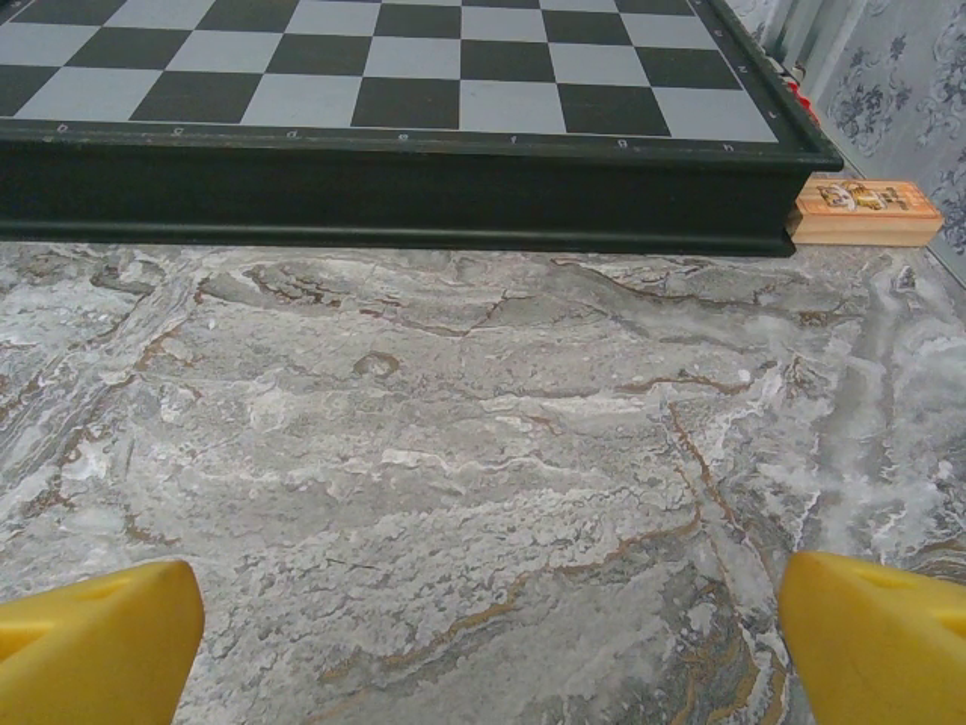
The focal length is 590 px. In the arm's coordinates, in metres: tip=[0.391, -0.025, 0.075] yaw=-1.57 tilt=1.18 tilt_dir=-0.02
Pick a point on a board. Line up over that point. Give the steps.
Board: pixel (393, 92)
Going straight down, the gripper lands at: (481, 683)
Gap right in the picture ≈ -0.035 m
Gap up in the picture ≈ 0.199 m
Picture right, in the arm's axes = (cos(yaw), sin(yaw)) = (cos(-1.57), sin(-1.57)) = (0.001, -1.000)
Picture up, in the arm's axes = (-sin(yaw), cos(yaw)) = (1.000, 0.001)
Move = gap right × picture right + gap up × picture up = -0.035 × (0.001, -1.000) + 0.199 × (1.000, 0.001) = (0.199, 0.035) m
New position = tip + move = (0.391, -0.025) + (0.199, 0.035) = (0.590, 0.010) m
Length of the move = √(0.199² + 0.035²) = 0.202 m
Lined up to begin with (within 0.02 m)? 0.202 ≥ 0.02, so no
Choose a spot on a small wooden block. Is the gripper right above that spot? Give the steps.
Small wooden block: pixel (864, 209)
Going straight down, the gripper lands at: (481, 683)
Gap right in the picture ≈ 0.158 m
Gap up in the picture ≈ 0.170 m
Picture right, in the arm's axes = (cos(yaw), sin(yaw)) = (cos(-1.57), sin(-1.57)) = (0.001, -1.000)
Picture up, in the arm's axes = (-sin(yaw), cos(yaw)) = (1.000, 0.001)
Move = gap right × picture right + gap up × picture up = 0.158 × (0.001, -1.000) + 0.170 × (1.000, 0.001) = (0.170, -0.158) m
New position = tip + move = (0.391, -0.025) + (0.170, -0.158) = (0.561, -0.183) m
Length of the move = √(0.170² + (-0.158)²) = 0.232 m
Lined up (within 0.02 m)? 0.232 ≥ 0.02, so no
